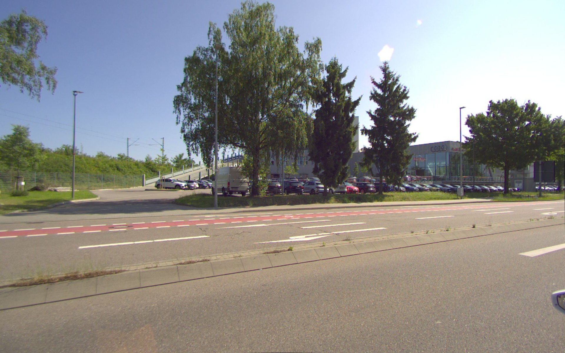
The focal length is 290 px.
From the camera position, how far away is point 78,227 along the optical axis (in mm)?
9796

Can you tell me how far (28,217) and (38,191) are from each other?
55.2 feet

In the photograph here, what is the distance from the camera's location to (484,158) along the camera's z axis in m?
46.4

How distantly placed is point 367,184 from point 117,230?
29.4m

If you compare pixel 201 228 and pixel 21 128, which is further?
pixel 21 128

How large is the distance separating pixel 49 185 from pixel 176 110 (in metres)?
17.2

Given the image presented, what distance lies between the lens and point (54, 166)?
41.3 meters

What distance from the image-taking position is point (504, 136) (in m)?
39.7

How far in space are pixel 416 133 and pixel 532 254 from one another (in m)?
24.7

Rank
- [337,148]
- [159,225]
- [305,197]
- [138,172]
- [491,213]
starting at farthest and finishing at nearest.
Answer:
1. [138,172]
2. [337,148]
3. [305,197]
4. [491,213]
5. [159,225]

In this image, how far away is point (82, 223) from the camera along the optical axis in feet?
35.2

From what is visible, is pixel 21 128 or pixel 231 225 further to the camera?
pixel 21 128

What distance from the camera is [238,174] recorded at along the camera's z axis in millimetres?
24994

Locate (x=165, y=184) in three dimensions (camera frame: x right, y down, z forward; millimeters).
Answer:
(-17473, 888, 42446)

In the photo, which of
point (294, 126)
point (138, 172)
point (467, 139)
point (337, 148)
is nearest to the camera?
point (294, 126)

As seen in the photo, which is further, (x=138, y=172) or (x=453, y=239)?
(x=138, y=172)

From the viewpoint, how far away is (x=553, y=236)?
7818mm

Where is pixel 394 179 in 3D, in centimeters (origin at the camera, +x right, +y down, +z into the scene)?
(1121, 6, 2968)

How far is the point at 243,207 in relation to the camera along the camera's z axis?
17.8 meters

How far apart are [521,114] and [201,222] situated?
48.9 m

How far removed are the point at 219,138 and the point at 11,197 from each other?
14.5 metres

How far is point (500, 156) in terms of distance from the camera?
131ft

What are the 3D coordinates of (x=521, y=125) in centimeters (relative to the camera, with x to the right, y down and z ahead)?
(3371, -727, 4129)
